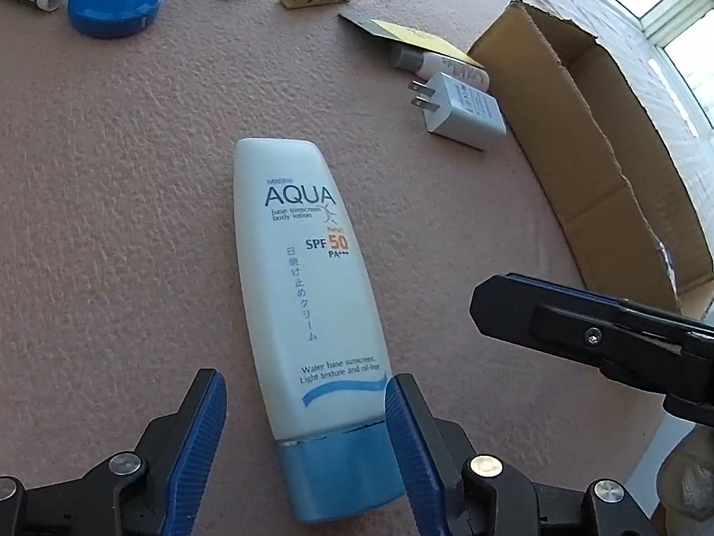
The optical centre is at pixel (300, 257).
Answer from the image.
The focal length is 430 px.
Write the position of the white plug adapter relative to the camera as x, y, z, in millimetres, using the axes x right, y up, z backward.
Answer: (90, 87, -222)
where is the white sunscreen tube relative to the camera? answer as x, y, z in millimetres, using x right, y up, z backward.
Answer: (-1, -14, -140)
